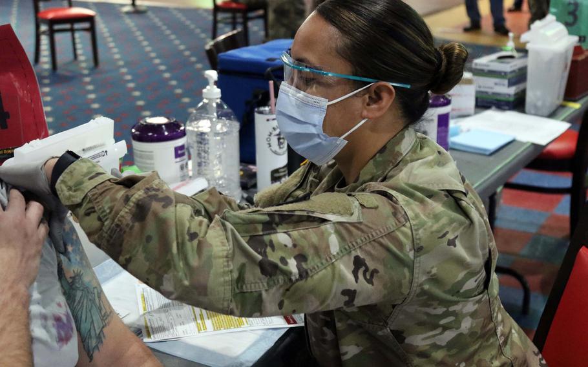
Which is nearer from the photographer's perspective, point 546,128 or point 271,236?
point 271,236

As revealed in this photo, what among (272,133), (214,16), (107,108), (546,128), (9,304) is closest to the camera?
(9,304)

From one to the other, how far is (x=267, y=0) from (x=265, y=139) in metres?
4.62

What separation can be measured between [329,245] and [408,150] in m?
0.32

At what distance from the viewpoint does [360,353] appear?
1253mm

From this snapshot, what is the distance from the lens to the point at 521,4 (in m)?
8.77

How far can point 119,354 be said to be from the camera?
1215mm

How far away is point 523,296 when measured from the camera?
9.61ft

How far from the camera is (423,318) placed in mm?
1187

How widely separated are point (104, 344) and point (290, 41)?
152cm

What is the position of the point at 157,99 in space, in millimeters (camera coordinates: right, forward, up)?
(-1062, 5234, 650)

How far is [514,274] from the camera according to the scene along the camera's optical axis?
2844 millimetres

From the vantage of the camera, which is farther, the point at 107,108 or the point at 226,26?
the point at 226,26

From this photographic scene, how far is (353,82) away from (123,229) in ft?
1.67

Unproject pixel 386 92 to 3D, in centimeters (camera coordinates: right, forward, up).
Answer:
(17, 124, 17)

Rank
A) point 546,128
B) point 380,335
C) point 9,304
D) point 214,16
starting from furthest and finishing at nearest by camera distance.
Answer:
point 214,16
point 546,128
point 380,335
point 9,304

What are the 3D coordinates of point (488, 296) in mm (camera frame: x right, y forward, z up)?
(361, 1250, -209)

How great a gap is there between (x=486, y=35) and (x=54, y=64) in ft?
14.4

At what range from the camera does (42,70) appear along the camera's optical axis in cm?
619

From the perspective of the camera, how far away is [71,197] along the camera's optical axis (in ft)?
3.30

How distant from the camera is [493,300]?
4.16 ft

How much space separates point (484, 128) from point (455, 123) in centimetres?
11

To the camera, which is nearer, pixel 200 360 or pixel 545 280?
pixel 200 360
